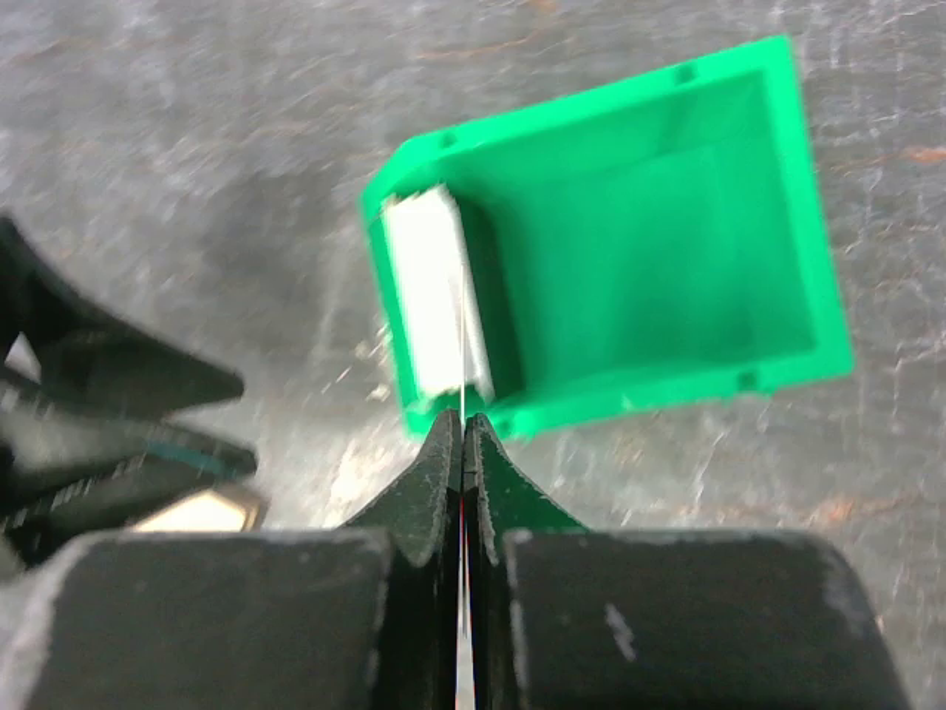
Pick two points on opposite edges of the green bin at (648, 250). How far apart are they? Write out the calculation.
Real size ≈ 17.5 cm
Opposite edges: (380, 294), (818, 205)
Size in pixels = √((818 - 380)² + (294 - 205)²) = 447 px
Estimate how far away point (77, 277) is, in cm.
34.9
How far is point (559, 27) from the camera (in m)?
0.288
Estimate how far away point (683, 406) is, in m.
0.285
